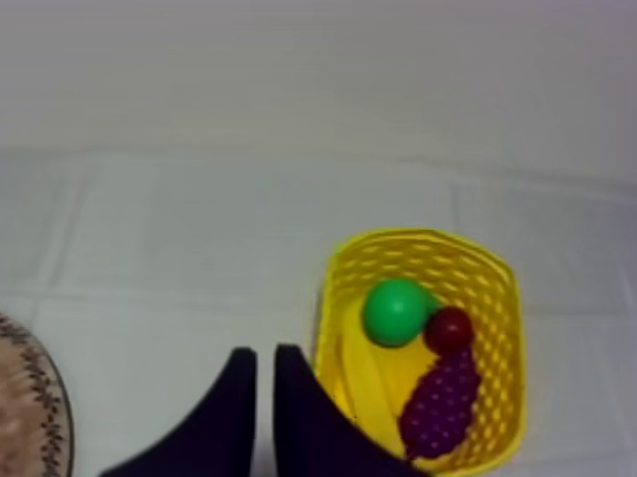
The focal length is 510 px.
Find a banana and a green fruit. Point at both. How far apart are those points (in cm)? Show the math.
Banana: pixel (370, 384), depth: about 44.5 cm
Green fruit: pixel (396, 311), depth: about 44.6 cm
Offset across the image: about 7.1 cm
Depth offset = 44.6 - 44.5 = 0.1 cm
Total distance = sqrt(offset across the image^2 + depth offset^2) = sqrt(7.1^2 + 0.1^2) = 7.1 cm
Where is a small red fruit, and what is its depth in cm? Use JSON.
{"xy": [449, 331], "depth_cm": 45.0}
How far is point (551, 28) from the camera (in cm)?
45.4
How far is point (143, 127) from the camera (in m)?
0.584
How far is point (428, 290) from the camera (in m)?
0.490
